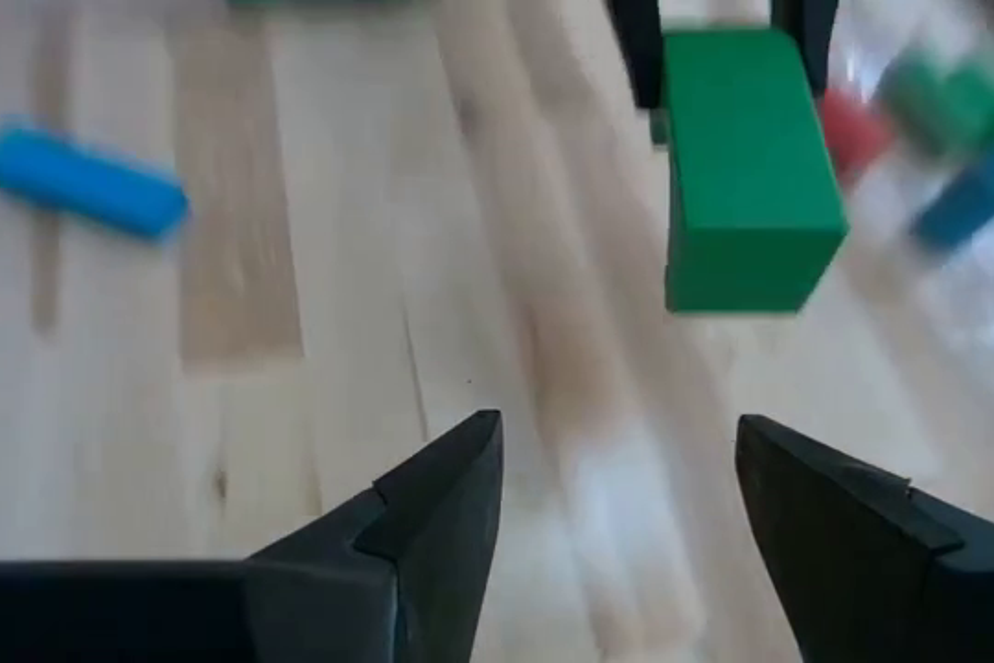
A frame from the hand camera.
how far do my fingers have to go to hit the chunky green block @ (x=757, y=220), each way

2.3 centimeters to the right / 3.7 centimeters up / 1.4 centimeters forward

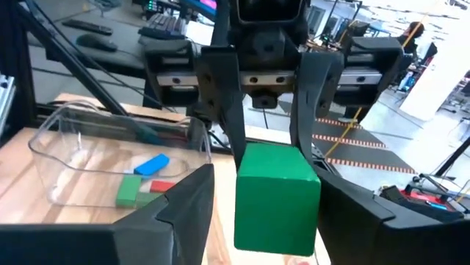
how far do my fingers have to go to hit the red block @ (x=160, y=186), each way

16.0 centimeters to the left / 19.4 centimeters down / 28.5 centimeters forward

